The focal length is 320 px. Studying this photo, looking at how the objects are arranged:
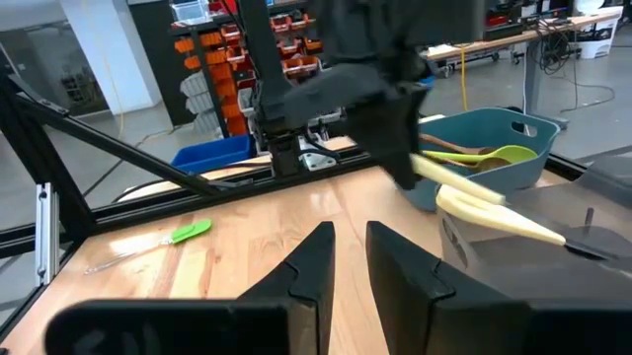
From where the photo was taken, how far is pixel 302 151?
1.871 feet

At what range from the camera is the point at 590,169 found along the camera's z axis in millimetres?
392

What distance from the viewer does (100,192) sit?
9.249ft

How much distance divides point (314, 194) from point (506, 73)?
14.893 ft

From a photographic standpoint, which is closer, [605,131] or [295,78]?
[295,78]

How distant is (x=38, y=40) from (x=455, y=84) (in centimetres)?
568.2

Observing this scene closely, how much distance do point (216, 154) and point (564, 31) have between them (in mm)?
2563

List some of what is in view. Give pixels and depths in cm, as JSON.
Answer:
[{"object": "green spoon", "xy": [494, 153], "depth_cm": 43.3}]

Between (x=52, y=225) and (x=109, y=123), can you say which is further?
(x=109, y=123)

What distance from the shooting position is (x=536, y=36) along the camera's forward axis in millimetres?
2155

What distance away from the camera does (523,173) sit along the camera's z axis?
403mm

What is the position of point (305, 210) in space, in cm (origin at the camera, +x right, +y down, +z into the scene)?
(-1.8, 4.8, 48.5)

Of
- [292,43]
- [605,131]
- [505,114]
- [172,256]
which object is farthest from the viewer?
[605,131]

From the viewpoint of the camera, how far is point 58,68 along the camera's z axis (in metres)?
4.55

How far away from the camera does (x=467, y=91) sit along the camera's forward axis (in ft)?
12.15

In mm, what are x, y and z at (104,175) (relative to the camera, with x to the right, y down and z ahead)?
(-2122, -37, 3157)

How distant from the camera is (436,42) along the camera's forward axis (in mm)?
214

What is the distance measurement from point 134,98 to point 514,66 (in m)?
5.46
